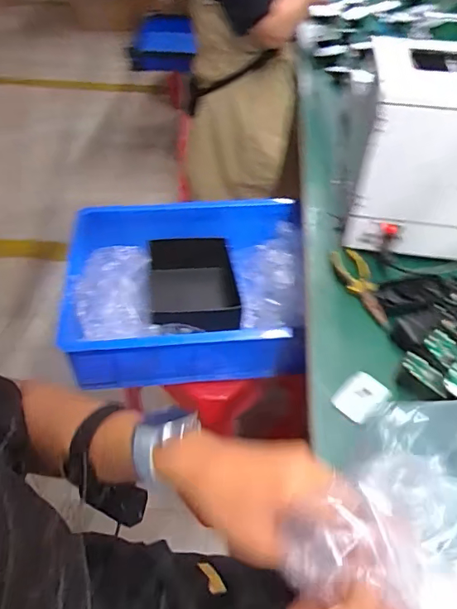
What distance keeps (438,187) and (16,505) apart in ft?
2.29

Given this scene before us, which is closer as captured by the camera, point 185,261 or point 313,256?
point 313,256

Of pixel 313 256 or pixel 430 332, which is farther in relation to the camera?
pixel 313 256

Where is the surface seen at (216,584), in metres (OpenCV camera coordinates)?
(-0.014, 0.334, 0.565)

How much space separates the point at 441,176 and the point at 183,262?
585 mm

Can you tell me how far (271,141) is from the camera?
4.544 feet

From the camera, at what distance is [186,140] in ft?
5.08

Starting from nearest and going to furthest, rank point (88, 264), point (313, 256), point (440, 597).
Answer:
point (440, 597)
point (313, 256)
point (88, 264)

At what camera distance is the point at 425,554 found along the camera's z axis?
12.04 inches

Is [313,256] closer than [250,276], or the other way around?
[313,256]

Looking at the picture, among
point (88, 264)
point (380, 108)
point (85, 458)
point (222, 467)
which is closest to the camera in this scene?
point (222, 467)

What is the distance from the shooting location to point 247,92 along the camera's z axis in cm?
137.3

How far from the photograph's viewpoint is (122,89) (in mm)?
2625

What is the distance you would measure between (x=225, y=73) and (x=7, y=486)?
1.22 m

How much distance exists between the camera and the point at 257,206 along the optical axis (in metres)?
1.05

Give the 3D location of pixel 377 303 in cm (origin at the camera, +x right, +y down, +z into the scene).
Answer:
(21.3, -0.2, 68.0)

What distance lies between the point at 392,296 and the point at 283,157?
0.81 meters

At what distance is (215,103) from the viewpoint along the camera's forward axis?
1.46m

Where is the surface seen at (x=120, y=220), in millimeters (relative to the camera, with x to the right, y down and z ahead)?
(-232, -181, 1018)

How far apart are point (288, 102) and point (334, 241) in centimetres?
66.2

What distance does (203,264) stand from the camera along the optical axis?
1.09 metres

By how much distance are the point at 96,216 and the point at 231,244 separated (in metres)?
0.30

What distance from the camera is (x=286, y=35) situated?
3.952 ft
